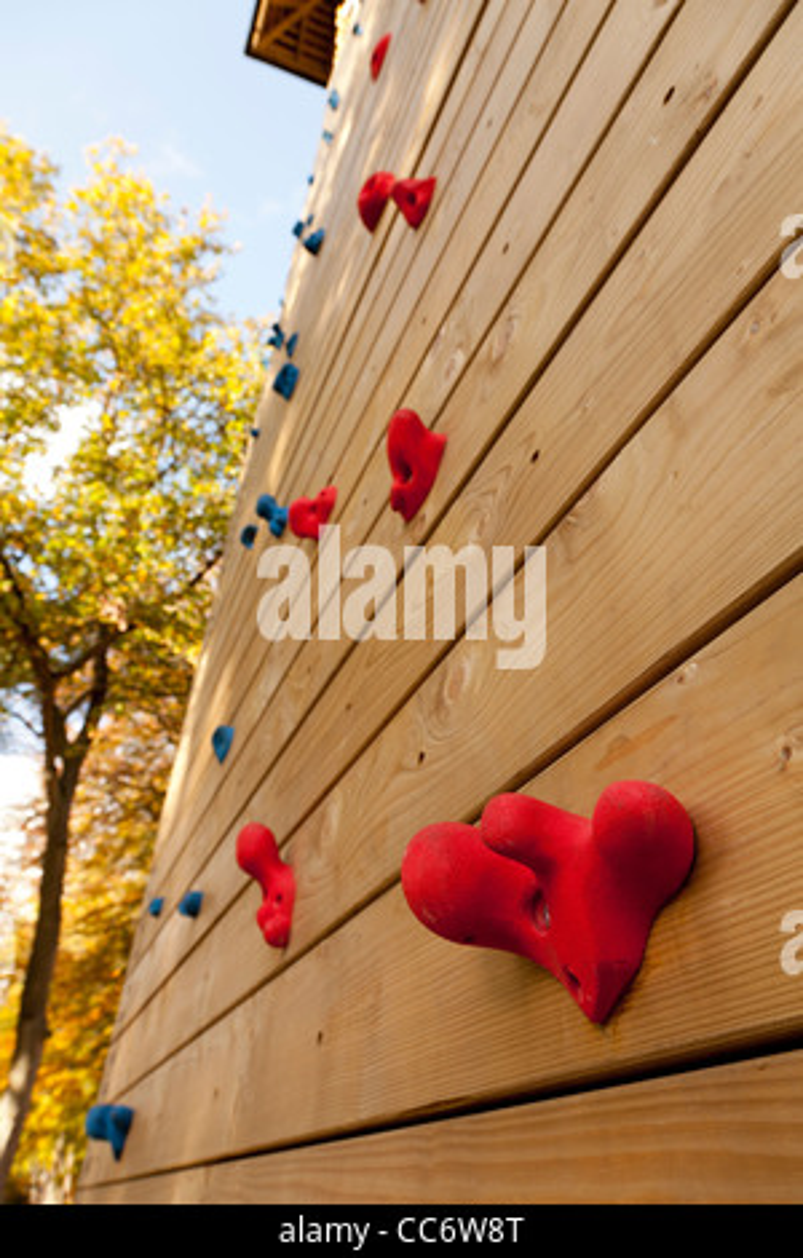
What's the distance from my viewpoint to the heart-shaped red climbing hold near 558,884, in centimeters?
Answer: 51.6
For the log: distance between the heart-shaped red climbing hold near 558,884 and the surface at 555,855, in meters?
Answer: 0.012
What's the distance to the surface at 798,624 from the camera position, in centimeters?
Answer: 46.2
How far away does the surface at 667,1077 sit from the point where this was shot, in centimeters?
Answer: 47.2
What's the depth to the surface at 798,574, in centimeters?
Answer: 46.9
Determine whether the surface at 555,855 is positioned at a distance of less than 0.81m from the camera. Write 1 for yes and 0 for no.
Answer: 1
